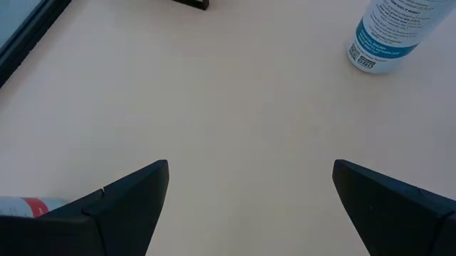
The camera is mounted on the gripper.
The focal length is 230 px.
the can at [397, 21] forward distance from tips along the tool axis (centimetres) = 10.3
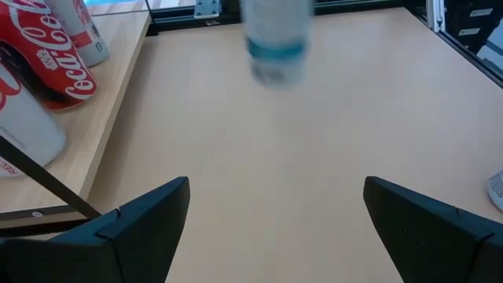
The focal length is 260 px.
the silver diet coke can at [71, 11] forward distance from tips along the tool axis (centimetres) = 24.1
